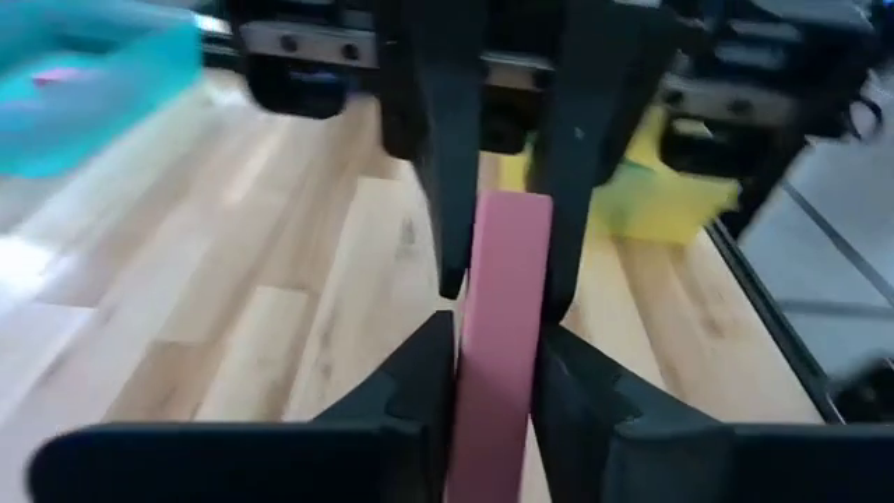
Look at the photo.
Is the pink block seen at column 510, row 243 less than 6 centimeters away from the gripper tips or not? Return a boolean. True
